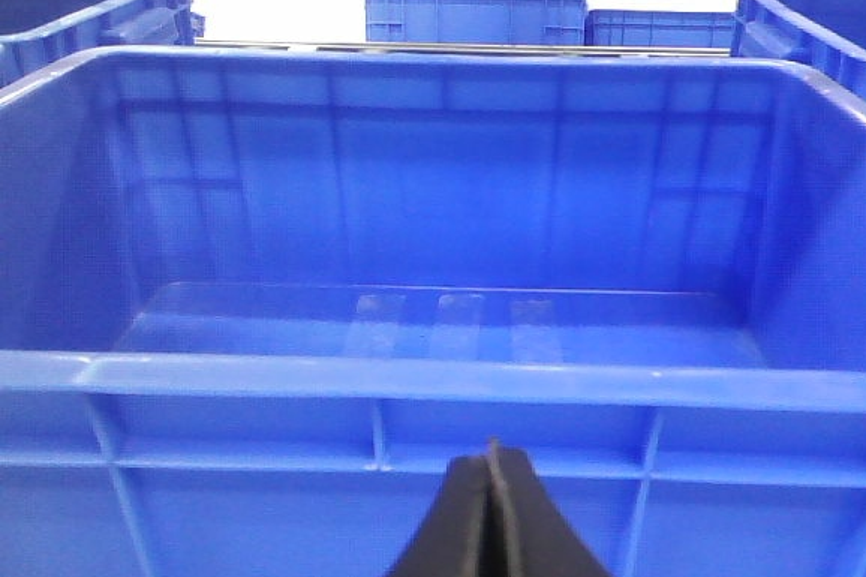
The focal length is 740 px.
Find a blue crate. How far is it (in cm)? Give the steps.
Location: (408, 9)
Endpoints: (365, 9), (584, 14)
Size in the image = √((584 − 365)² + (14 − 9)²) = 219 px
Actual size ≈ 41.7 cm
Depth = focal length × actual size ÷ size in the image = 740 × 41.7 ÷ 219 = 140.9 cm
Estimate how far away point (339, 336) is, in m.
0.471
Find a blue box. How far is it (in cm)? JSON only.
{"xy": [806, 23], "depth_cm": 57.6}
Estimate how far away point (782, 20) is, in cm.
61.0
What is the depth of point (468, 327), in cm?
48.1
